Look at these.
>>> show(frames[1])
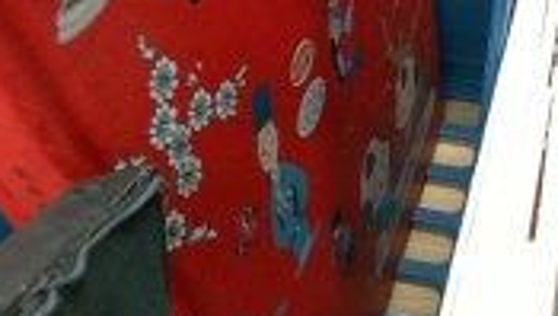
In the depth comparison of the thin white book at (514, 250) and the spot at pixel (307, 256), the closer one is the thin white book at (514, 250).
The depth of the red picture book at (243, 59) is 5.1 in.
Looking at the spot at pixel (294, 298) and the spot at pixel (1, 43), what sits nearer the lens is the spot at pixel (1, 43).
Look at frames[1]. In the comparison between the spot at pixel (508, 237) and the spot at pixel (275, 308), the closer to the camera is the spot at pixel (508, 237).
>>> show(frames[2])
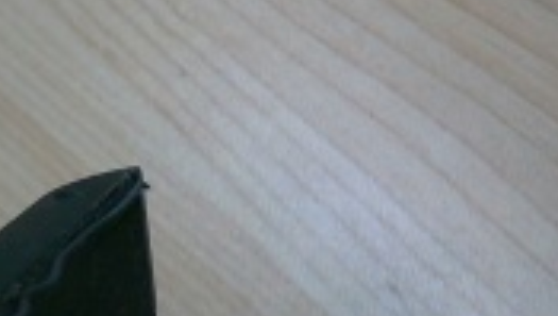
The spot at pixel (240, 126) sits 5.9 in from the camera.
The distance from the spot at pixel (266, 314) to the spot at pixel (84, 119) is 2.5 in.
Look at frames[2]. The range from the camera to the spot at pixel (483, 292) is 4.8 in.
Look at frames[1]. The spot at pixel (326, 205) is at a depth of 6.9 in.
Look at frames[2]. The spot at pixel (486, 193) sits 5.2 in from the camera.
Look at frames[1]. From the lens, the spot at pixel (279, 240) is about 6.0 in away.
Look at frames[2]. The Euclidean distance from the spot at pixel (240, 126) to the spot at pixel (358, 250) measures 1.5 in.
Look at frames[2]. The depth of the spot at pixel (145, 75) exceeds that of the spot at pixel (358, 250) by 1.3 in.
